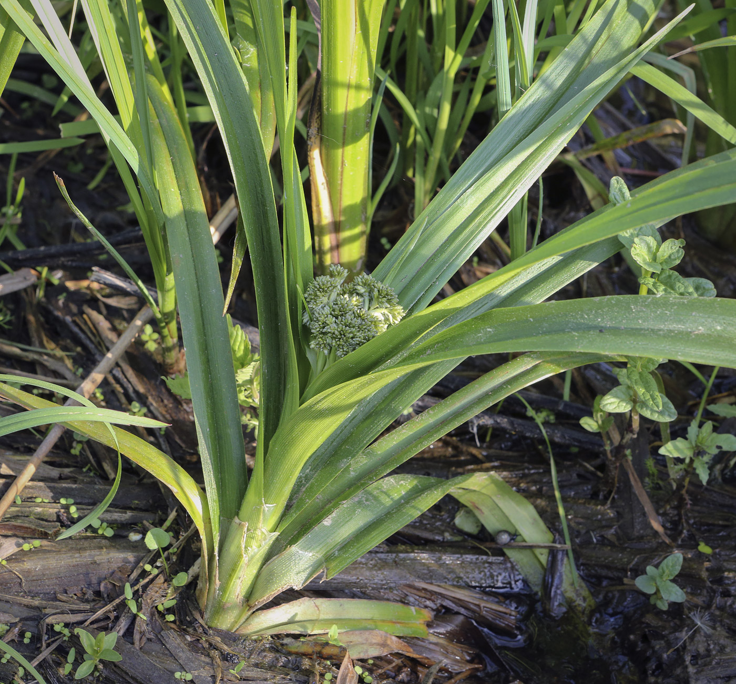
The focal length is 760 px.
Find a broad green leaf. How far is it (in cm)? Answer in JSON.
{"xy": [200, 312], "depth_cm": 43.3}
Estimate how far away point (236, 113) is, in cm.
40.4
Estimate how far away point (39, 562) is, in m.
0.466
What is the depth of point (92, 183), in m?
0.706
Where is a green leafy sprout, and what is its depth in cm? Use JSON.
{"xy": [639, 392], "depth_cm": 45.5}
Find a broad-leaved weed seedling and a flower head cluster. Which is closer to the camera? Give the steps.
Broad-leaved weed seedling: pixel (662, 582), depth ≈ 48.3 cm
Flower head cluster: pixel (348, 310), depth ≈ 40.4 cm
Comparison: 40.4 < 48.3
Answer: flower head cluster
